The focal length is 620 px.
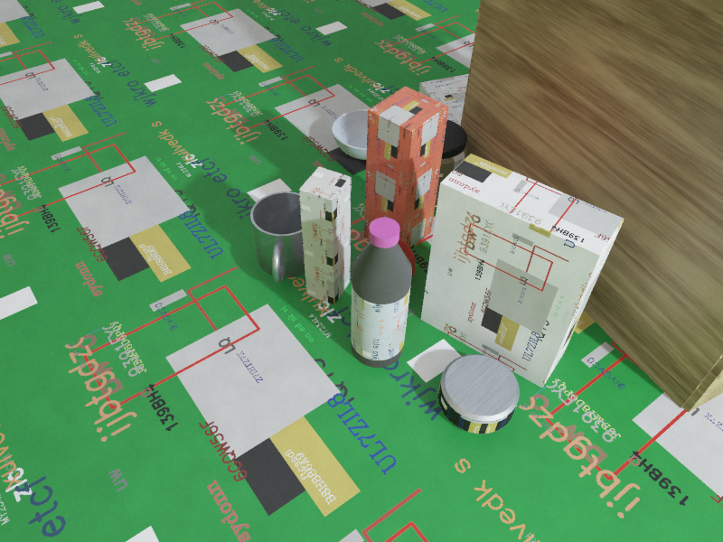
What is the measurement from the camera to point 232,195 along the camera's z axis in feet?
3.028

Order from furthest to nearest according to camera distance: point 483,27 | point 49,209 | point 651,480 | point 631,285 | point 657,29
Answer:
point 49,209, point 483,27, point 631,285, point 651,480, point 657,29

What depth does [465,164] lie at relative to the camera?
0.627 metres

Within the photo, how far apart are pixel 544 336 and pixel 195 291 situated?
17.09 inches

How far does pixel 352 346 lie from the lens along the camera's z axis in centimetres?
72.8

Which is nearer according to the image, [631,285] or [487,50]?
[631,285]

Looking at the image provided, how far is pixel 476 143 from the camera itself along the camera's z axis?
87.4cm

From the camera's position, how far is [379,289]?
61.9cm

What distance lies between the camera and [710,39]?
1.689ft

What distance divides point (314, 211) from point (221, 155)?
0.373 meters

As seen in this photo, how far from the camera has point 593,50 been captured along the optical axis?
630 millimetres

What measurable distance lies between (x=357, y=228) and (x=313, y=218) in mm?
199

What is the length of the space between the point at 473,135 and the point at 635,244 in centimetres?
29.9

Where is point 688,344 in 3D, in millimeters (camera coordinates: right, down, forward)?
(344, 78, 649)

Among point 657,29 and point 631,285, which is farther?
point 631,285

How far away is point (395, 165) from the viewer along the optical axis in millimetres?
739

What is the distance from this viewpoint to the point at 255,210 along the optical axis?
795 mm

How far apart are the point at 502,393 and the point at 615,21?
389 millimetres

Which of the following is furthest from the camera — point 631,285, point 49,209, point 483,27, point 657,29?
point 49,209

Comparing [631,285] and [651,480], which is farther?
[631,285]

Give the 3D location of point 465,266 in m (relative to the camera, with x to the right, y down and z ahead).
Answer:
(0.112, -0.004, 0.660)

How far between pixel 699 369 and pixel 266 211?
543 mm

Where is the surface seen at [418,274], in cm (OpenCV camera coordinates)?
(7.7, 0.4, 82.2)
